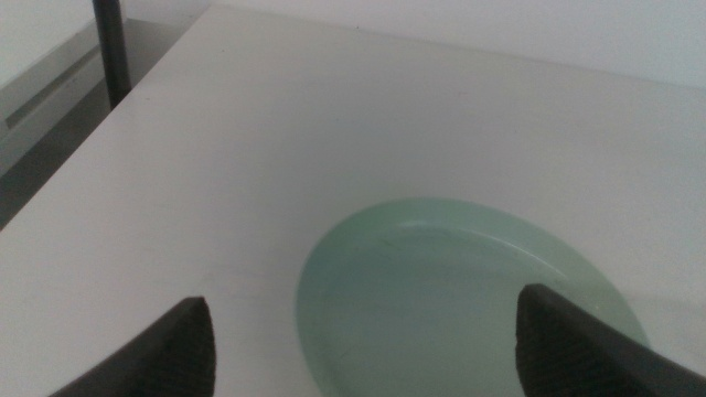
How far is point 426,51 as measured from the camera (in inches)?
22.84

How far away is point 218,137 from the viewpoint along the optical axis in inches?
15.09

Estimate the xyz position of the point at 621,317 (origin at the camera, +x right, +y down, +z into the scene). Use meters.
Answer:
(0.152, 0.067, 0.290)

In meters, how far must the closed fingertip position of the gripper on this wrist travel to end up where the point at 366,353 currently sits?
0.14

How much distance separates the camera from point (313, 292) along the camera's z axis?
273mm

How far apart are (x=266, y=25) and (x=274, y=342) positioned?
429mm

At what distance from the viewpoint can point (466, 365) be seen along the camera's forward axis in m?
0.25

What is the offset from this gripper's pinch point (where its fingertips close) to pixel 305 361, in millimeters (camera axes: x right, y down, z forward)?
(-29, 46, 114)

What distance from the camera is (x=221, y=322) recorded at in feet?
0.83

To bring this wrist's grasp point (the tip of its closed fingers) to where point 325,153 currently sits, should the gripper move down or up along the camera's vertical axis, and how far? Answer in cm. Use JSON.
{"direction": "up", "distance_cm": 6.5}

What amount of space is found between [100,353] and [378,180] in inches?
8.25

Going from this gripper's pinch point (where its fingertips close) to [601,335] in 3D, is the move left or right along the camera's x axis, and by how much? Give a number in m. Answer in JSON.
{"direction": "right", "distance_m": 0.039}

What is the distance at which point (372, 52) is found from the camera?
21.86 inches

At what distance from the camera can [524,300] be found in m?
0.11

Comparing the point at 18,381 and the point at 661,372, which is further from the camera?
the point at 18,381

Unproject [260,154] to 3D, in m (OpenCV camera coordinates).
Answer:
(-0.073, -0.035, 0.374)

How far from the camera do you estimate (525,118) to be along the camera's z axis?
478 mm

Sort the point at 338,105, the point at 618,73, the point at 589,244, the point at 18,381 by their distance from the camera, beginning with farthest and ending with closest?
the point at 618,73 → the point at 338,105 → the point at 589,244 → the point at 18,381

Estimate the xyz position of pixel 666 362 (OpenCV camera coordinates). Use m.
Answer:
(0.050, 0.026, 0.081)

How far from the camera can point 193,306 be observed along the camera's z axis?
0.351ft

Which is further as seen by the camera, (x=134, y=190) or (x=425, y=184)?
(x=425, y=184)

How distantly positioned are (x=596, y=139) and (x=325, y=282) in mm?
318

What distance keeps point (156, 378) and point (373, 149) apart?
324 millimetres

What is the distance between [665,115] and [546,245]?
31.6cm

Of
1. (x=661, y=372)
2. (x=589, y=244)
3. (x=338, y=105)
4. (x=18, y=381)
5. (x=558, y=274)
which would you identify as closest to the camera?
(x=661, y=372)

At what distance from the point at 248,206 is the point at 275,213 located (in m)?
0.02

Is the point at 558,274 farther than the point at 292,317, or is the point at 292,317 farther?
the point at 558,274
